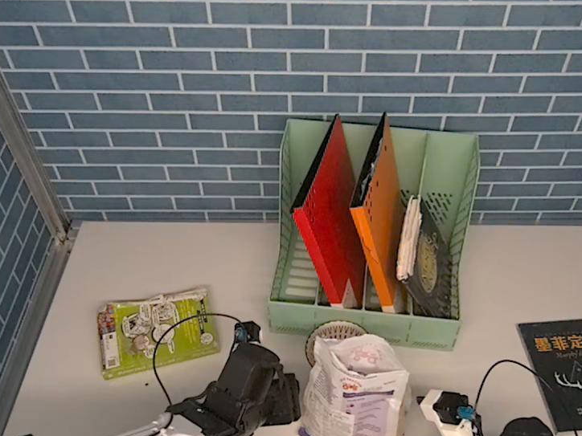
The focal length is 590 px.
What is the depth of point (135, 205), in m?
1.239
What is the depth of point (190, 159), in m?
1.145
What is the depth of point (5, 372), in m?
1.060
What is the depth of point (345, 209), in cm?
82.9
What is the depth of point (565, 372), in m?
1.003
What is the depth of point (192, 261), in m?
1.173
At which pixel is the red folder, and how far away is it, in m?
(328, 224), 0.864 m
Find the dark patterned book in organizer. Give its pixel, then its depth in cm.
(432, 291), 99.5 cm
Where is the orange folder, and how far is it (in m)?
(380, 220), 0.935 m
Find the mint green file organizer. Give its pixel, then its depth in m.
(442, 165), 1.050 m
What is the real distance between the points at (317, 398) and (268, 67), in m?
0.555
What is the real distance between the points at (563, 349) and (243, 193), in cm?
67.5
